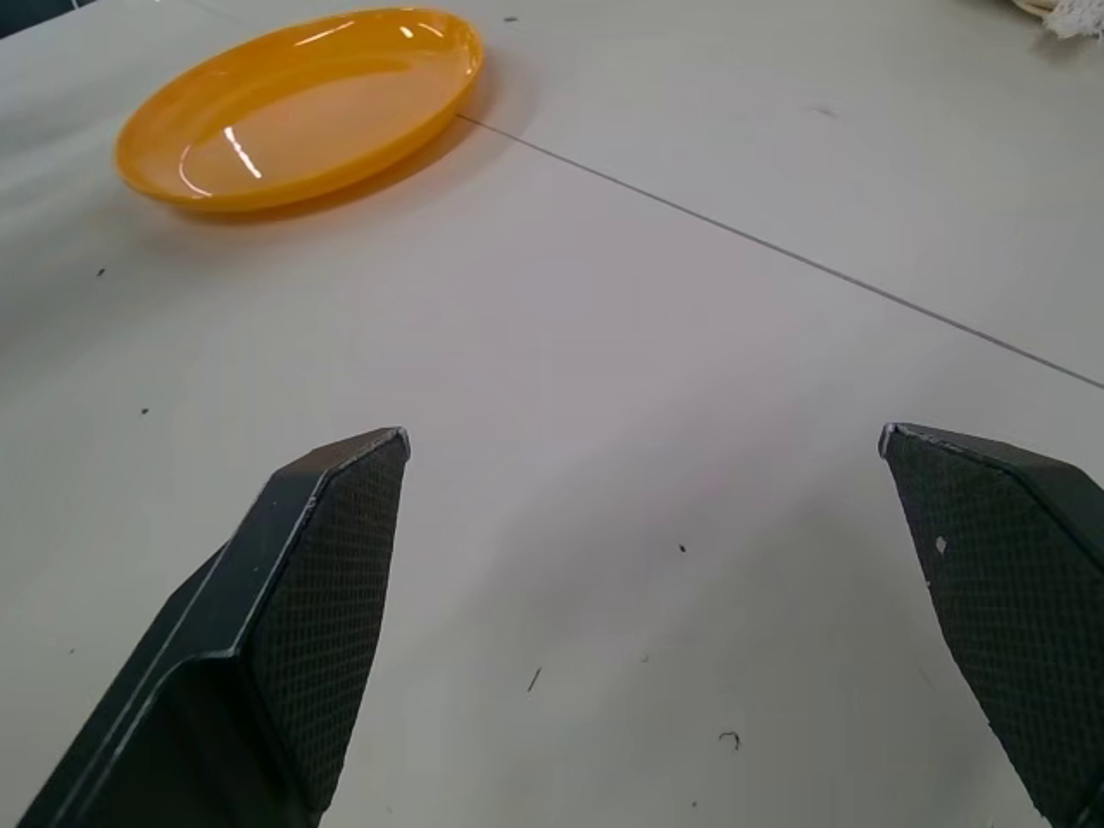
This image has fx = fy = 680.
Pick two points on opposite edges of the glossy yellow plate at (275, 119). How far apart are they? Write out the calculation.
Real size ~ 19.3 cm
Opposite edges: (117, 168), (481, 56)
Size in the image = sqrt((481 - 117)**2 + (168 - 56)**2) = 381 px
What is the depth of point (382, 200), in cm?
31.0
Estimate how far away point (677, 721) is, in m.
0.137
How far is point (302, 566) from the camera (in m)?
0.066
